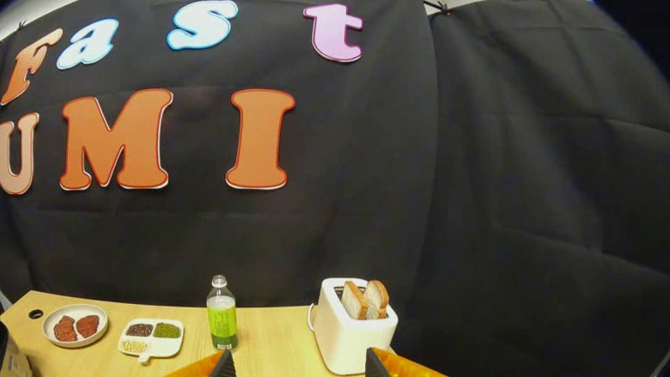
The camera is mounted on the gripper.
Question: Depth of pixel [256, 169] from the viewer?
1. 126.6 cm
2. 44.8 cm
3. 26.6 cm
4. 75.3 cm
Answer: 4. 75.3 cm

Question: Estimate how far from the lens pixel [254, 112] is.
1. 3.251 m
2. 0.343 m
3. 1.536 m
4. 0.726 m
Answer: 4. 0.726 m

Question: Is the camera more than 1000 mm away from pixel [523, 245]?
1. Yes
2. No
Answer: 2. No

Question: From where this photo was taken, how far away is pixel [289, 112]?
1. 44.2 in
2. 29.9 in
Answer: 2. 29.9 in

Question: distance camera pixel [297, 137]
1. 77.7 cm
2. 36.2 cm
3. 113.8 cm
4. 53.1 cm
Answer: 1. 77.7 cm

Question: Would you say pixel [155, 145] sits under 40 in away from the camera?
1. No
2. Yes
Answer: 2. Yes

